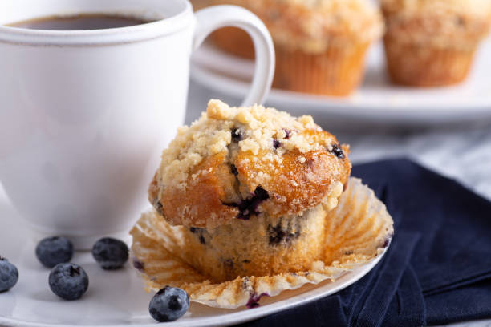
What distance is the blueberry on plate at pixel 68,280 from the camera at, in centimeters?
The camera is 35.5 centimetres from the blueberry on plate at pixel 68,280.
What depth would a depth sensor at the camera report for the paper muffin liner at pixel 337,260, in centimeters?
36.7 centimetres.
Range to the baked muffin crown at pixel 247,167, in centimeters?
I'd estimate 34.5 centimetres.
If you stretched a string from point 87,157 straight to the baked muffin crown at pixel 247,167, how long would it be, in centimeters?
Roughly 7.6 centimetres in a straight line.
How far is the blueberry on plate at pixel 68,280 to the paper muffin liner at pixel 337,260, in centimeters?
They're about 10.4 centimetres apart.
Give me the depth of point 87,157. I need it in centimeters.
Its depth is about 38.3 centimetres.
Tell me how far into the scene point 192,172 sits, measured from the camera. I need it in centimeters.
35.4 centimetres or so.
